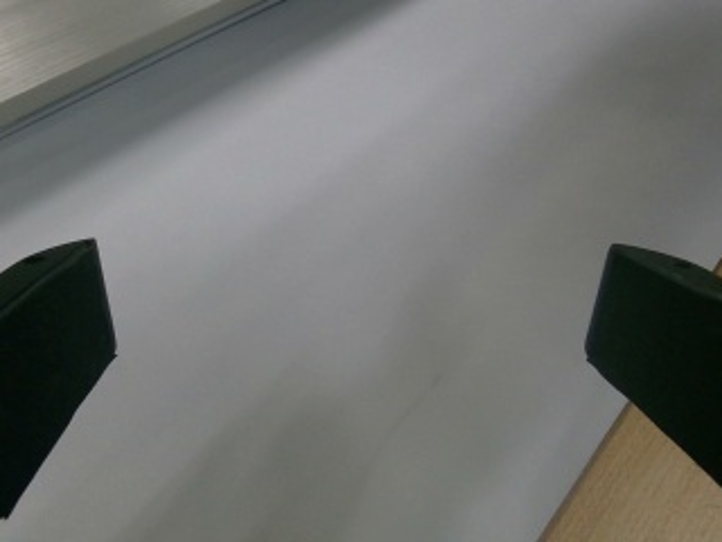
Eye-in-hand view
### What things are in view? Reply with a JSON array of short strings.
["two gripper fingers", "flat pale surface", "wood-look surface at the lower right", "light panel with a straight edge at the upper left"]

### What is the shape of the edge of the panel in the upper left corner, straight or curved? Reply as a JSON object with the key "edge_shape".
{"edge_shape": "straight"}

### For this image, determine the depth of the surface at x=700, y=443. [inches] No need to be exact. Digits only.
3

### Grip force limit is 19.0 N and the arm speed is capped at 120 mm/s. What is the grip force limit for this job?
19.0 N

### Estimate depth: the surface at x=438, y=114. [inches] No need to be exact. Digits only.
9

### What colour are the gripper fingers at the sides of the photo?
Black

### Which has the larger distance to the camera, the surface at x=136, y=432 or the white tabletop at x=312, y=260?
white tabletop at x=312, y=260

